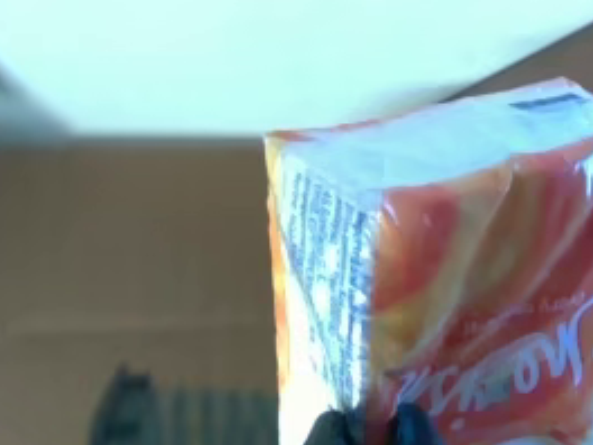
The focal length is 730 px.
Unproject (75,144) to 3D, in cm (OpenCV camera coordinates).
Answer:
(-25.2, -9.0, 86.2)

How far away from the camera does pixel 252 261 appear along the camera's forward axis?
888mm

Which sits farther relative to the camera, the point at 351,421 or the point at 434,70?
the point at 434,70

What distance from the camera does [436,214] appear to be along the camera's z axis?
8.3cm

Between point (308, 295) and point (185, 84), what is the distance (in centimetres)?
52.5

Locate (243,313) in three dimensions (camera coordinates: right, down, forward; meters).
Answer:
(-0.060, 0.108, 0.886)

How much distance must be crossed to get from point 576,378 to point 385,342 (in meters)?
0.039

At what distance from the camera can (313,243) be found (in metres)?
0.093

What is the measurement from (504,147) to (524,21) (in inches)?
12.70

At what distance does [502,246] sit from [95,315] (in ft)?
2.700

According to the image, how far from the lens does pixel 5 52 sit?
19.52 inches

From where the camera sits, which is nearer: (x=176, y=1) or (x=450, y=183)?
(x=450, y=183)

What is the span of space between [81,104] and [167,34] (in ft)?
0.905

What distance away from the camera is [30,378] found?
0.853 metres

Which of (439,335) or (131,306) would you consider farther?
(131,306)

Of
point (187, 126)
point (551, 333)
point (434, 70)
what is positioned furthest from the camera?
point (187, 126)

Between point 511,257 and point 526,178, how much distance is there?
0.034 ft

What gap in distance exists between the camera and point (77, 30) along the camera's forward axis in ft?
1.447

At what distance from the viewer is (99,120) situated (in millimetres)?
784

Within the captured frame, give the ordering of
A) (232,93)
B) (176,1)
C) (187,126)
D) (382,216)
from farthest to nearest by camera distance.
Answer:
(187,126)
(232,93)
(176,1)
(382,216)

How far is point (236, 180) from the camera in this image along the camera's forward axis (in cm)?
88.6

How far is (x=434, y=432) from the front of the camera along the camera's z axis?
8.7 centimetres

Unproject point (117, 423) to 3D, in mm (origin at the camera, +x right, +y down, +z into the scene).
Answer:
(-119, 136, 509)
